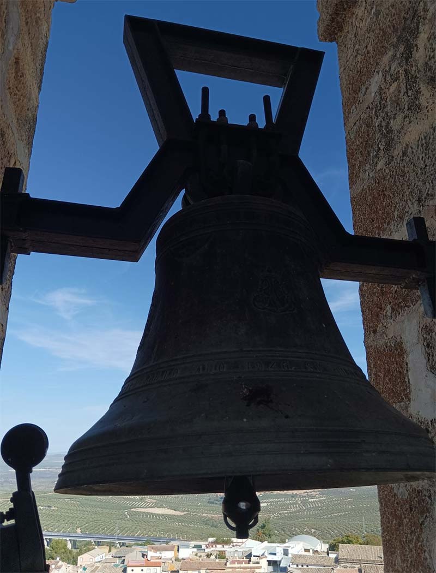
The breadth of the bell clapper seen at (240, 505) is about 0.1 metres.
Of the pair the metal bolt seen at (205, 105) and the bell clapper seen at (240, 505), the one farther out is the metal bolt.
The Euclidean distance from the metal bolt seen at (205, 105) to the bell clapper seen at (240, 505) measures 1.1 metres.
